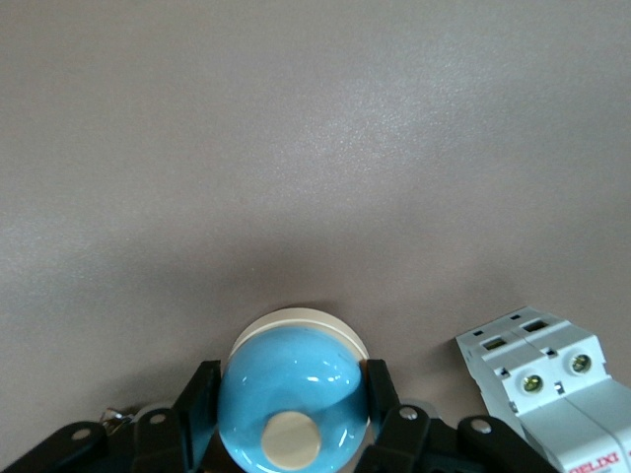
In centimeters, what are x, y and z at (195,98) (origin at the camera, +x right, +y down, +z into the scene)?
(-5.1, -5.8, 15.8)

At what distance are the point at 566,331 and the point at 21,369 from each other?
0.226m

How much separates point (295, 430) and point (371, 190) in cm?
9.7

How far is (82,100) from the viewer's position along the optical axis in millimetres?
157

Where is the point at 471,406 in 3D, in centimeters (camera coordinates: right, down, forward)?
(7.1, 7.8, 17.4)

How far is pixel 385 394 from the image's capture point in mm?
126

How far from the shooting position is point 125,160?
6.30 inches

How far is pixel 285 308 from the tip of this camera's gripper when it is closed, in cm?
2.9

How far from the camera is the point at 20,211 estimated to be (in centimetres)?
16.1

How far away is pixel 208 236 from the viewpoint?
0.539 ft

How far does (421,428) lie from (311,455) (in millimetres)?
39

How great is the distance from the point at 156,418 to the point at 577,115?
19.8 centimetres

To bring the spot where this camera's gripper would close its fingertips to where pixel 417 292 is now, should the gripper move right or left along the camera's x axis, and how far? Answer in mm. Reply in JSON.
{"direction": "right", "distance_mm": 55}

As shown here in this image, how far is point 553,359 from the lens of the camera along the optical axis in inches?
5.11

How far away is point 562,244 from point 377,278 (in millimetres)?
84

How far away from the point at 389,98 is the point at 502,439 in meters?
0.128

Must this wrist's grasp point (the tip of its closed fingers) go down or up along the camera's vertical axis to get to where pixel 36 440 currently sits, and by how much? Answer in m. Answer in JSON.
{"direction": "down", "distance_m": 0.032}

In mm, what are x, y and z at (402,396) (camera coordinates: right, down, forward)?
(39, 72, 173)

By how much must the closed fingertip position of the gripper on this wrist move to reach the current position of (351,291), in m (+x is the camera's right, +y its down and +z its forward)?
(0.026, -0.036, 0.004)

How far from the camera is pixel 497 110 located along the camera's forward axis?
0.162 metres

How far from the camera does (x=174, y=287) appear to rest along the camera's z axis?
6.54 inches

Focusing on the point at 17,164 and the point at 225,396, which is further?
the point at 17,164

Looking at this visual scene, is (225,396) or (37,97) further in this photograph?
(37,97)

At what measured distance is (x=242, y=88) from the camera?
15.8 cm
